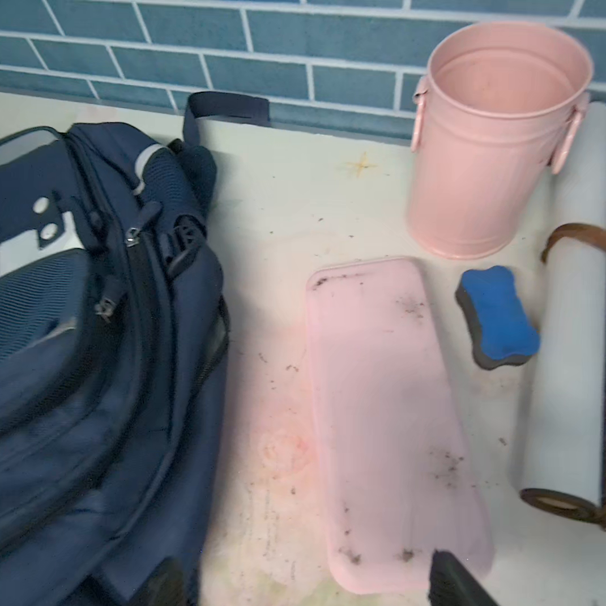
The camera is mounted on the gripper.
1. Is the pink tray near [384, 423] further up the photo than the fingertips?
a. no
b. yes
b
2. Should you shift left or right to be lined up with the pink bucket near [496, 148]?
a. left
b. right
b
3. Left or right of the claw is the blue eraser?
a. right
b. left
a
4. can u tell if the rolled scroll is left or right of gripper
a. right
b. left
a
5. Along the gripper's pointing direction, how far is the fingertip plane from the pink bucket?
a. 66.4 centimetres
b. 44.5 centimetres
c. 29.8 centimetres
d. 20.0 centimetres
d
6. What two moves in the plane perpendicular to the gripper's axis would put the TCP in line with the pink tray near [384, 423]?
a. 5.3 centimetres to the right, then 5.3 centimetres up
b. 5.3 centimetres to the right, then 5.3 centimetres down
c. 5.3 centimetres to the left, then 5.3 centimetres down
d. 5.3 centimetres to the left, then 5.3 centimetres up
b
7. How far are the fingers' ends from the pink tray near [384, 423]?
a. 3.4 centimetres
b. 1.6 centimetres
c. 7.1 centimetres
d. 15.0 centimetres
d
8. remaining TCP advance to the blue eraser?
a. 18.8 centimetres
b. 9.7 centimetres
a
